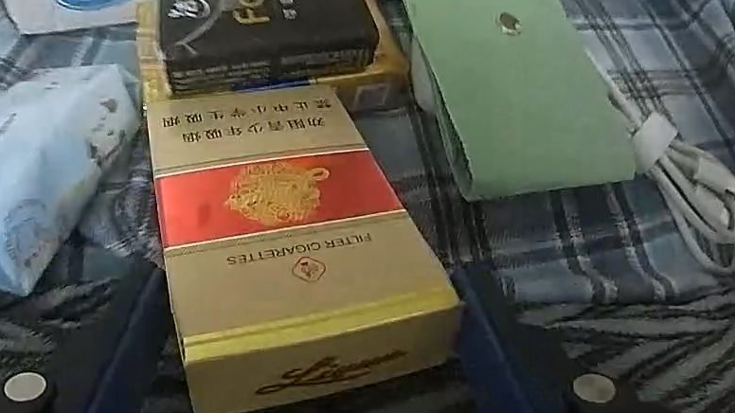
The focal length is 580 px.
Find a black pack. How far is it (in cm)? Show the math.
Location: (263, 17)
Edges: (154, 32), (369, 8)
Apparent size = sqrt((369 - 154)^2 + (32 - 8)^2) = 216 px
True size ≈ 6.5 cm
Distance from the camera = focal length * true size / apparent size = 580 * 6.5 / 216 = 17.5 cm
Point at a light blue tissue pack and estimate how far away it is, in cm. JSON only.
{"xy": [29, 173], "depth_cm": 13.4}
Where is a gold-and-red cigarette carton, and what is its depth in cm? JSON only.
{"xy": [292, 241], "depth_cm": 12.3}
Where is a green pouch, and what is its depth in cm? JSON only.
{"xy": [510, 71], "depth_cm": 17.3}
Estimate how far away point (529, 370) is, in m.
0.081
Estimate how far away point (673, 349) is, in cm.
12.2
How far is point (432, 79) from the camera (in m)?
0.167
